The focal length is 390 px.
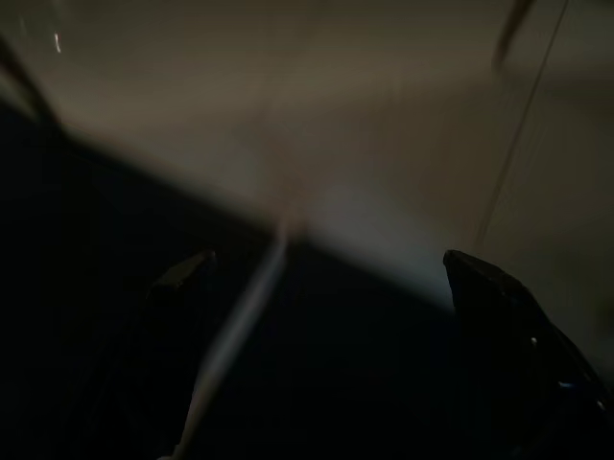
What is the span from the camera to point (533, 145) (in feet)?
2.79

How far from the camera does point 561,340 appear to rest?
7.2 cm

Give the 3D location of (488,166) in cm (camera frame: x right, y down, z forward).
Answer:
(39.2, -13.6, 83.5)

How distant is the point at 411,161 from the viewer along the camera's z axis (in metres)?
0.84

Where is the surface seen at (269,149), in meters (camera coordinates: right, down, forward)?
(-0.087, -0.176, 0.850)

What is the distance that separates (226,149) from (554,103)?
76.2cm

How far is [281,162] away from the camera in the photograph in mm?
839

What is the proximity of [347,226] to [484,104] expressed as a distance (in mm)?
442

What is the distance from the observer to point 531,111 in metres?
0.88

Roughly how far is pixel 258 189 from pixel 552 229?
616 millimetres

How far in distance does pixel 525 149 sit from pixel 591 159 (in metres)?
0.14

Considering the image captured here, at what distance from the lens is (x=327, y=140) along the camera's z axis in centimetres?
85.9

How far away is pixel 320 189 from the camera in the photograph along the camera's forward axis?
81.9 centimetres

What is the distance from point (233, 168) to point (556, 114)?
2.445 ft

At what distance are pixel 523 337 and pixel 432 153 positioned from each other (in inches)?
32.45

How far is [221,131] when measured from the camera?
865mm

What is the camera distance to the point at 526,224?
31.25 inches

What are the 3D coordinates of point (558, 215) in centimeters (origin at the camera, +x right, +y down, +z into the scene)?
(52.5, -2.8, 80.1)
